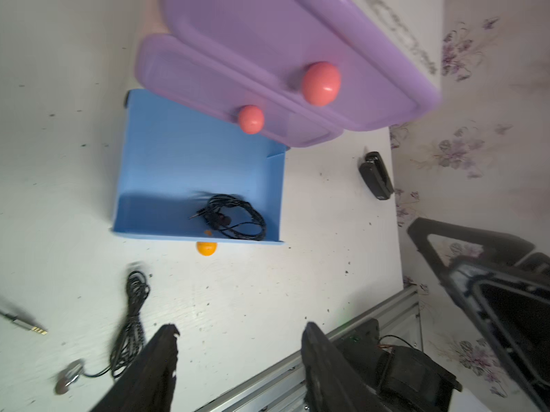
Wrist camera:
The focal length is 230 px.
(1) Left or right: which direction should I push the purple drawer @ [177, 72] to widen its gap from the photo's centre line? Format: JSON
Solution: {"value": "left"}
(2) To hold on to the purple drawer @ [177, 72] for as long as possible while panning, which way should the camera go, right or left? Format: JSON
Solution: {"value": "left"}
